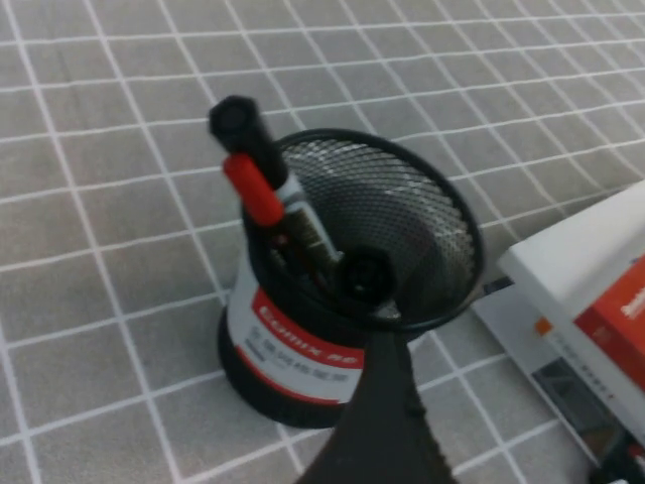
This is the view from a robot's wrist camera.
> Depth reading at the spot at pixel (x=484, y=97)?
474 mm
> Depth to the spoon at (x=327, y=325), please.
not found
> Give the pixel coordinates of a black-capped pen.
(x=248, y=149)
